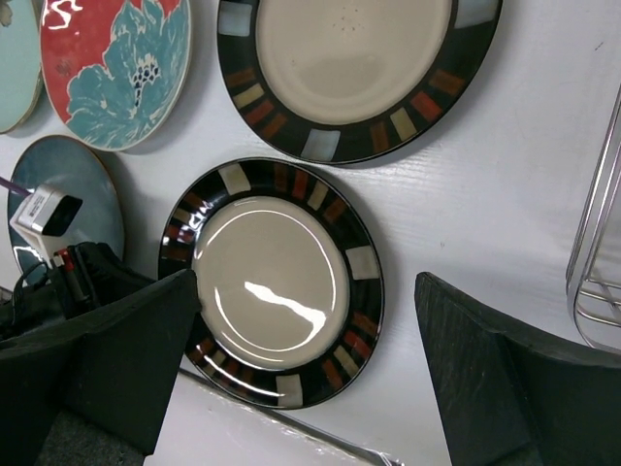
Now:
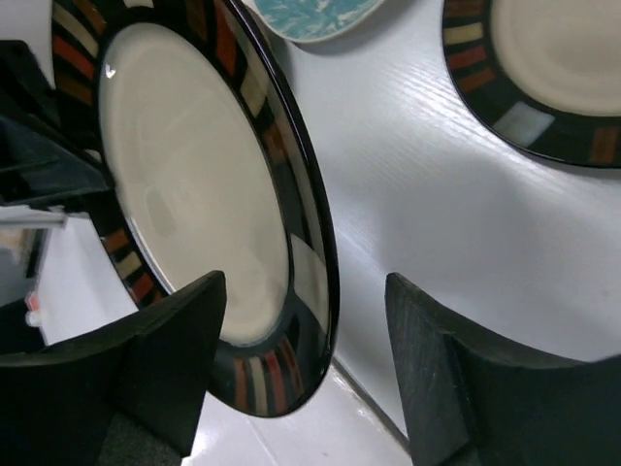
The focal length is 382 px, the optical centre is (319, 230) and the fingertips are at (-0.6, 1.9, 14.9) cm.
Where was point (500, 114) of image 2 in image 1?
[302, 144]
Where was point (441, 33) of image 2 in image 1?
[232, 101]
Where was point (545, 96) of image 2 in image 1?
[329, 118]
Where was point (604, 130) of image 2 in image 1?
[375, 127]
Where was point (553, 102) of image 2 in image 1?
[335, 120]
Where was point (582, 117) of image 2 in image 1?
[358, 124]
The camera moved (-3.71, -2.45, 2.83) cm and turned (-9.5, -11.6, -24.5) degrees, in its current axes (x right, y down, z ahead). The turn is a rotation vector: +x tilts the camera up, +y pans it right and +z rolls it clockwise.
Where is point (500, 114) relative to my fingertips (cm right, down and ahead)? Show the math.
In image 1: (302, 144)
Lens distortion: small
With the camera's turn undone = (302, 144) rotated by (9.5, 11.6, 24.5) degrees = (433, 91)
Shift in x = 433 - 500 = -67 px
Pixels from centre = 433 - 319 = 114 px
Depth = (focal length · move right - pixels from centre · move ahead) / shift = (382 · (-3.71) - 114 · 2.83) / (-67) = (-1417.22 - 322.62) / (-67) = -1739.84 / (-67) = 26.0 cm
Right of the camera ≈ 12.5 cm
Down from the camera ≈ -8.0 cm
Offset = (right, down, depth) - fingertips = (12.5, -8.0, 26.0) - (-0.6, 1.9, 14.9) = (13.1, -9.9, 11.1) cm
Between the fingers? no
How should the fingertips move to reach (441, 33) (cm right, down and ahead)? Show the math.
In image 1: (232, 101)
Lens distortion: small
With the camera's turn undone = (232, 101) rotated by (9.5, 11.6, 24.5) degrees = (384, 19)
Shift in x = 384 - 441 = -57 px
Pixels from centre = 384 - 319 = 65 px
Depth = (focal length · move right - pixels from centre · move ahead) / shift = (382 · (-3.71) - 65 · 2.83) / (-57) = (-1417.22 - 183.95) / (-57) = -1601.17 / (-57) = 28.1 cm
Right of the camera ≈ 9.2 cm
Down from the camera ≈ -14.6 cm
Offset = (right, down, depth) - fingertips = (9.2, -14.6, 28.1) - (-0.6, 1.9, 14.9) = (9.8, -16.5, 13.2) cm
Between the fingers? no
